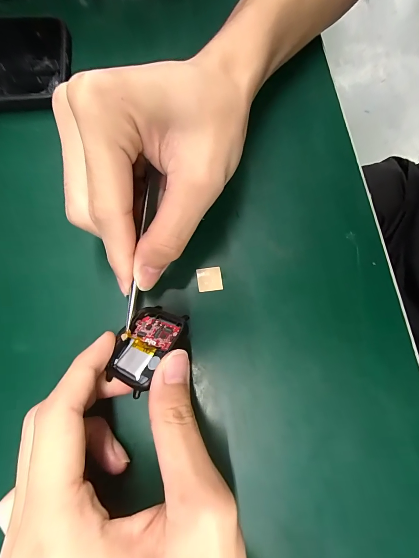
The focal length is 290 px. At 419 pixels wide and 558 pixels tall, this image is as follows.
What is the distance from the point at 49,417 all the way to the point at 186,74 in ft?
0.55

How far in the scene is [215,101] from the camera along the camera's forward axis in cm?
14.4

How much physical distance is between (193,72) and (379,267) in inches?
6.32

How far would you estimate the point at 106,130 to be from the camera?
120 mm

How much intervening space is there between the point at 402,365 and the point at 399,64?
4.891 feet

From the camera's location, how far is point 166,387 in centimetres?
13.4

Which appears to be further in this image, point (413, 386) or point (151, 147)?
point (413, 386)

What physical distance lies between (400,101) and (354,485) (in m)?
1.36

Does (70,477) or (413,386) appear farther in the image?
(413,386)

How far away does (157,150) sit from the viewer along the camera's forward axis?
138 mm

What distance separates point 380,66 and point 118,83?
146.9 centimetres

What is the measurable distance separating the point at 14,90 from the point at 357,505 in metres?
0.46

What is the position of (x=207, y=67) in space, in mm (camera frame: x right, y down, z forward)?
(-1, -108, 147)

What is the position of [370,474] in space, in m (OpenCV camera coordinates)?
(0.091, 0.111, 0.162)

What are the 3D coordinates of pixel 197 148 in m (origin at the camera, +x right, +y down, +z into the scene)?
(-0.006, -0.062, 0.137)

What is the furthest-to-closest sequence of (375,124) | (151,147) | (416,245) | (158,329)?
1. (375,124)
2. (416,245)
3. (158,329)
4. (151,147)

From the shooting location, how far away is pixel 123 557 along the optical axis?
98mm

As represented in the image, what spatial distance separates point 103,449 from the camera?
0.15 metres

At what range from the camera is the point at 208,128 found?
5.45 inches

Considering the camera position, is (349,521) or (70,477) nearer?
(70,477)

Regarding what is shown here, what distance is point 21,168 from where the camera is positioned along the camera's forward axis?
217mm

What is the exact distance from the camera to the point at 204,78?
143 mm

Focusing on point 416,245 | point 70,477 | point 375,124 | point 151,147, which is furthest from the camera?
point 375,124
